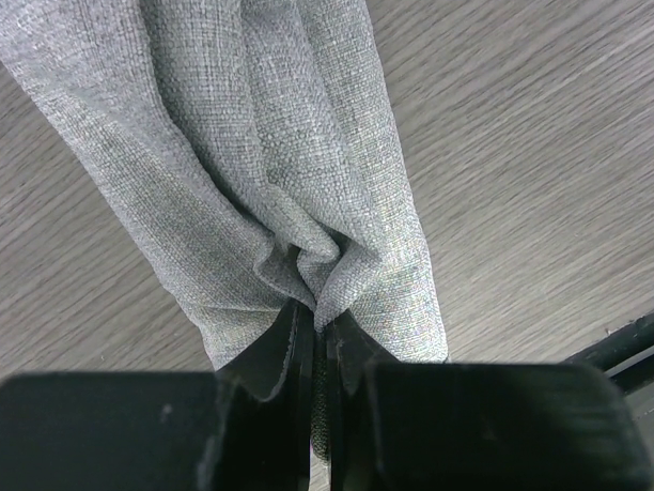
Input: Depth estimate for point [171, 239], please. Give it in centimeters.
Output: 13.4 centimeters
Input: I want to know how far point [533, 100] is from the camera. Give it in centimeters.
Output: 13.9 centimeters
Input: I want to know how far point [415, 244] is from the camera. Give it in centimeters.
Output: 14.3 centimeters
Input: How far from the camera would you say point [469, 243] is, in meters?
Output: 0.159 meters
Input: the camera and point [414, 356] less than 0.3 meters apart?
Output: yes
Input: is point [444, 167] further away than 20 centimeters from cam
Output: no
